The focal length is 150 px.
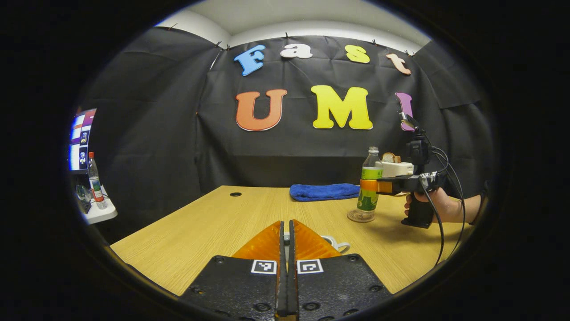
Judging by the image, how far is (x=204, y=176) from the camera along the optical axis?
0.73m

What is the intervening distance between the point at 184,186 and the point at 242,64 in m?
0.99

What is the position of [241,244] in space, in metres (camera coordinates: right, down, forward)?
(-0.083, 0.178, 0.216)

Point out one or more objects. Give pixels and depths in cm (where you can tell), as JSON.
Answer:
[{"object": "coaster", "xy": [360, 217], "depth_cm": 30.7}, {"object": "small side table", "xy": [95, 211]}, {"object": "teapot", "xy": [339, 245]}, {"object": "wooden table", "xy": [213, 223], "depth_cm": 28.8}]

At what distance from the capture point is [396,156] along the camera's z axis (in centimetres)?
46.7

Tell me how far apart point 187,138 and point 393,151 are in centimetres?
115.2

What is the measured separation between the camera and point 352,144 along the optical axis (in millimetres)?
637

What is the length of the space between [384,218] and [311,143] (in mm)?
491

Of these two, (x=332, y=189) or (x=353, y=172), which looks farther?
(x=353, y=172)

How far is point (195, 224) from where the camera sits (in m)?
0.26

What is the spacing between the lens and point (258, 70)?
72.9cm

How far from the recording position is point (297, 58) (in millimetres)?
680

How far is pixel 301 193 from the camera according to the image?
48.8 centimetres

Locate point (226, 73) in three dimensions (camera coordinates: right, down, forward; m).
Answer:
(-0.413, -0.709, 0.738)

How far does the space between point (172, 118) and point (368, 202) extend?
3.117 ft

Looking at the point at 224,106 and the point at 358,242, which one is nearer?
the point at 358,242

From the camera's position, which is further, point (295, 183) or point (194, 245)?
point (295, 183)

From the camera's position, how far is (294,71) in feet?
2.26
